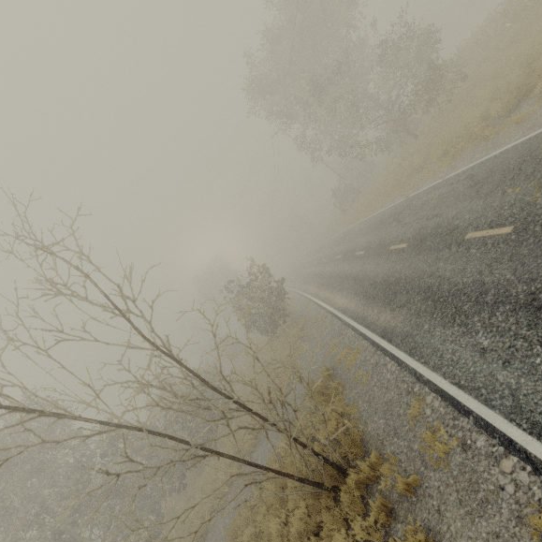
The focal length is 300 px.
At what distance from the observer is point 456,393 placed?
211 inches

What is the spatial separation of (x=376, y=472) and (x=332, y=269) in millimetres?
16228

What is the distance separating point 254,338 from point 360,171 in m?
24.0

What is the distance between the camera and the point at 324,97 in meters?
18.7

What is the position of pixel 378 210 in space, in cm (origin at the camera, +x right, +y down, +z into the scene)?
(762, -426, 2134)

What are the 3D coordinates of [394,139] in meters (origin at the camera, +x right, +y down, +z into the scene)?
(10.85, -11.52, 26.65)

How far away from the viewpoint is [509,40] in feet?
54.3

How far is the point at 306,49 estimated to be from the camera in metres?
19.9

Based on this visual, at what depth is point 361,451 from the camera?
21.9 feet

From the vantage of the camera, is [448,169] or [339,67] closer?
[448,169]

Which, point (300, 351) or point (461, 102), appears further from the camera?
point (461, 102)

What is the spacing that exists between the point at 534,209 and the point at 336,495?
7420mm

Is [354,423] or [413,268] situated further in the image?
[413,268]

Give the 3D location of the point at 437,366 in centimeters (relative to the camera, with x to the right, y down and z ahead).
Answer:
(344, 197, 619)

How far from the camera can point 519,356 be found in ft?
15.4

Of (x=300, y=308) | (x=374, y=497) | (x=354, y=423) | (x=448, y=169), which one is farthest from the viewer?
(x=300, y=308)

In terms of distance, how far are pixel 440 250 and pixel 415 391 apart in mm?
4447

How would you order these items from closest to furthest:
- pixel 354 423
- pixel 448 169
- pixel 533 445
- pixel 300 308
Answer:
pixel 533 445 < pixel 354 423 < pixel 448 169 < pixel 300 308

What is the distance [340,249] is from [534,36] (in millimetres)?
14701

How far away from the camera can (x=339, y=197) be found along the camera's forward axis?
3472 cm

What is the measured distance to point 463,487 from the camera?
173 inches
